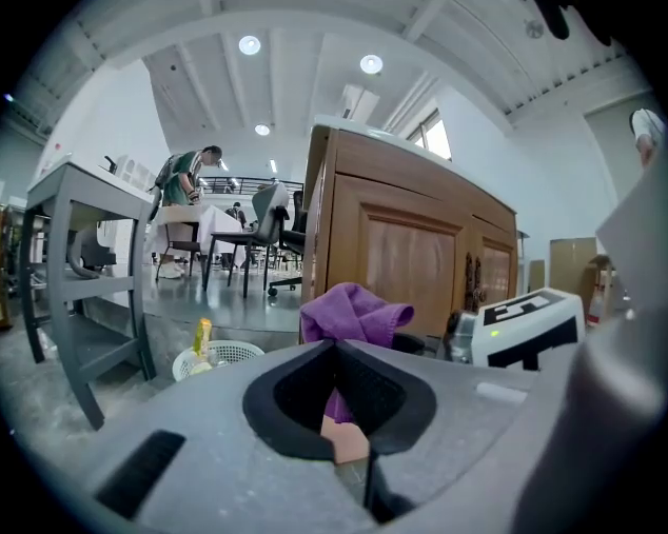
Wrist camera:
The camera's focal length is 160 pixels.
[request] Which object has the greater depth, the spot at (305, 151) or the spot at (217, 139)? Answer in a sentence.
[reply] Of the pair the spot at (305, 151) and the spot at (217, 139), the one farther out is the spot at (305, 151).
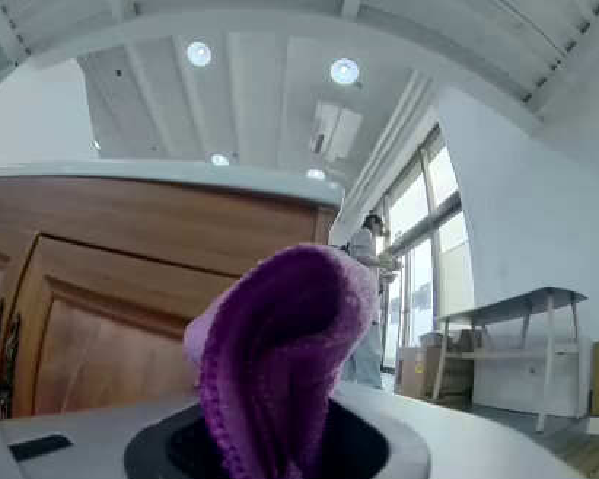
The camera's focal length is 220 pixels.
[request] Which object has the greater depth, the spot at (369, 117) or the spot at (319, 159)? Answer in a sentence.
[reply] Of the pair the spot at (369, 117) and the spot at (319, 159), the one farther out is the spot at (319, 159).
